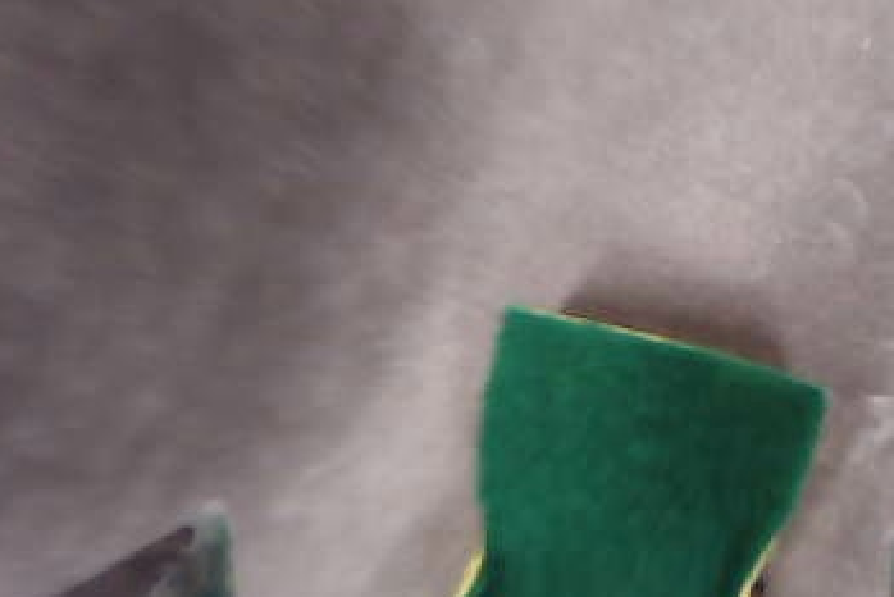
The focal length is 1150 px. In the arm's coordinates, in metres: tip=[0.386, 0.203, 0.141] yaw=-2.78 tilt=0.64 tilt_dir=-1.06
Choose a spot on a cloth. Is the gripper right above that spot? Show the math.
Cloth: at (610, 595)
Going straight down, the gripper lands at: (615, 581)
Gap right in the picture ≈ -0.001 m
Gap up in the picture ≈ -0.003 m
Picture right, in the arm's axes = (cos(yaw), sin(yaw)) = (cos(-2.78), sin(-2.78)) = (-0.935, -0.354)
Picture up, in the arm's axes = (-sin(yaw), cos(yaw)) = (0.354, -0.935)
Move = gap right × picture right + gap up × picture up = -0.001 × (-0.935, -0.354) + (-0.003) × (0.354, -0.935) = (0.000, 0.003) m
Target = tip + move = (0.386, 0.203) + (0.000, 0.003) = (0.386, 0.206) m
Length of the move = √(0.000² + 0.003²) = 0.003 m
Lined up (within 0.02 m)? 0.003 < 0.02, so yes
